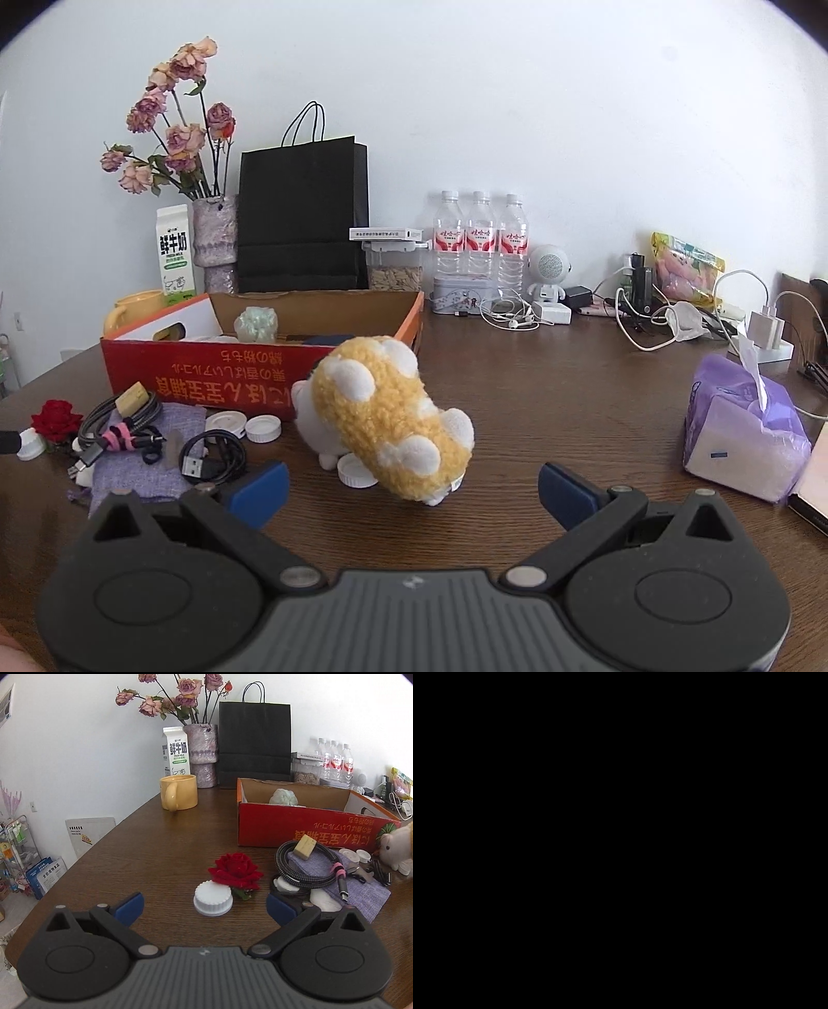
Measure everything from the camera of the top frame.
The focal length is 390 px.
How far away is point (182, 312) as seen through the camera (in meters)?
0.453

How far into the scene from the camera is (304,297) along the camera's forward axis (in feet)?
1.639

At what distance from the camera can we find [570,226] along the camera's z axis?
2.333 feet

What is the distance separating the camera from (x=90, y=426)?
248mm

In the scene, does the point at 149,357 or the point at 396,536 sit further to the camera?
the point at 149,357

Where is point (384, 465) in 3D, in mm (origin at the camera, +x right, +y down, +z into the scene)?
(-16, 47, 196)

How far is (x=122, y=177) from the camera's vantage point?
527 mm

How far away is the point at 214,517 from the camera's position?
7.1 centimetres

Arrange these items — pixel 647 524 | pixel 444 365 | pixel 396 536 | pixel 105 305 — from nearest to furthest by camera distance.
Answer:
pixel 647 524 < pixel 396 536 < pixel 444 365 < pixel 105 305

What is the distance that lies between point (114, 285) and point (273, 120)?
67.3 cm

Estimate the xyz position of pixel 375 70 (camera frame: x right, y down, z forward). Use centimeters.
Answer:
(-8.2, -63.8, 62.3)

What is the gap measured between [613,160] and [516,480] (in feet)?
2.433

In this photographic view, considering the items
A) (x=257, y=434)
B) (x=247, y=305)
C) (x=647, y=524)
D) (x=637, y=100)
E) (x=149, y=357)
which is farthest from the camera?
(x=637, y=100)

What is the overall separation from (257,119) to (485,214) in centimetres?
55.8

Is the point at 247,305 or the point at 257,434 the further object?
the point at 247,305

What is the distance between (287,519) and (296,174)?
64.3 cm

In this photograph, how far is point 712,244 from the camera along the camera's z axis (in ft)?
2.187

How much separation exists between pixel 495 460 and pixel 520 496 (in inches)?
1.67

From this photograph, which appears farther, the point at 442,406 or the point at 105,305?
the point at 105,305

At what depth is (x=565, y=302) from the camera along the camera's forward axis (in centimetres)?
72.0

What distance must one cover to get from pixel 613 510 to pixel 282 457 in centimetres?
24.0

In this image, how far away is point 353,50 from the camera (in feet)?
1.979

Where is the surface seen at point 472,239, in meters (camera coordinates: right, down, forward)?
(0.110, -0.256, 0.699)
